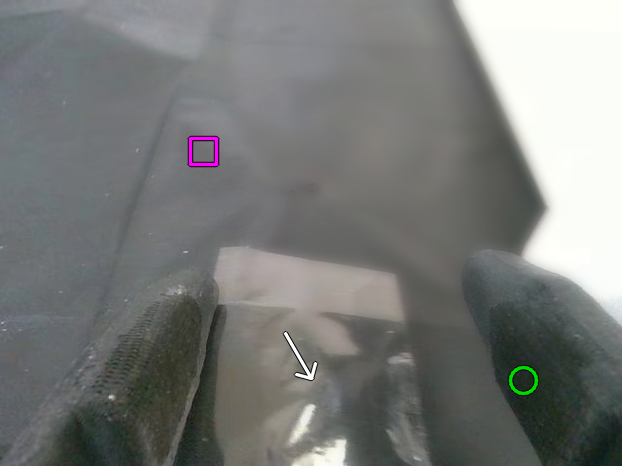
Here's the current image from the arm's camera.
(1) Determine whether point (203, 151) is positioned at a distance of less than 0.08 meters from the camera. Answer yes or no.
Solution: no
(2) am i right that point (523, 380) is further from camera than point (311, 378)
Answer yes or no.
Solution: no
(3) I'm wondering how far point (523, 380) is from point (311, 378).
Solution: 0.048 meters
